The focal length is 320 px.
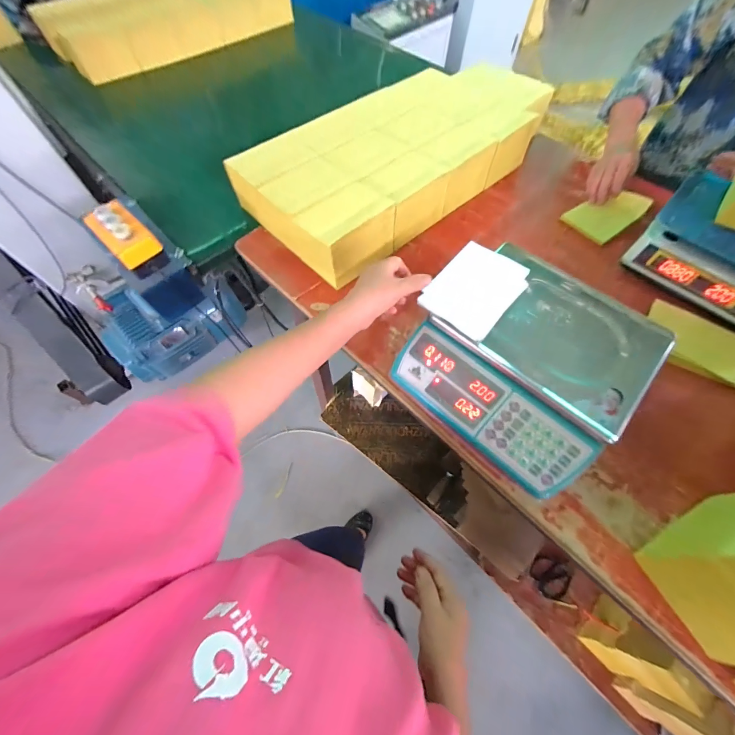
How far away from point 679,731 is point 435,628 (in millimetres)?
697

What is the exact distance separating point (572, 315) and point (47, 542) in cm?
60.0

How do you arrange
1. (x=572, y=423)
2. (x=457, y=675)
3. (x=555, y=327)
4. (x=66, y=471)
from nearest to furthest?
1. (x=66, y=471)
2. (x=457, y=675)
3. (x=572, y=423)
4. (x=555, y=327)

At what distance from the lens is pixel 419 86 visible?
32.60 inches

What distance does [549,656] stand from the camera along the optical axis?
1.04 metres

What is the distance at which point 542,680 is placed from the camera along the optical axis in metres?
1.02

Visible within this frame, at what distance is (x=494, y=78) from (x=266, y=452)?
1.38 m

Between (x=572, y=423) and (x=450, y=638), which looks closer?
(x=450, y=638)

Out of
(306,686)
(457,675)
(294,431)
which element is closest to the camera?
(306,686)

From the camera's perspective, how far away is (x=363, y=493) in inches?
50.59

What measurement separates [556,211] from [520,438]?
60.1 cm

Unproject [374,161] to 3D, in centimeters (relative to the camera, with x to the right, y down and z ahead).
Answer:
(1.4, -43.4, 68.0)

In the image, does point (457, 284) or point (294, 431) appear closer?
point (457, 284)

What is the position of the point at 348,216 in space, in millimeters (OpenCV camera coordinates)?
(-33, -270, 578)

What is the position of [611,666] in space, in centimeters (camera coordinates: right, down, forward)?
(54.2, 66.3, 71.6)

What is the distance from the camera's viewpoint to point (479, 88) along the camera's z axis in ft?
2.68

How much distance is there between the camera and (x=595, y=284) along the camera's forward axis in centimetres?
66.0

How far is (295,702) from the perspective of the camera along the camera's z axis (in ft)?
0.56

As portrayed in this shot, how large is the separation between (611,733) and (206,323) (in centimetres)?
184.6

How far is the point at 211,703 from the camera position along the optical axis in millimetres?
145

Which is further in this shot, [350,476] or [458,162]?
[350,476]

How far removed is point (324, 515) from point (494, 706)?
77.7cm

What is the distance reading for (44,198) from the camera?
36.72 inches
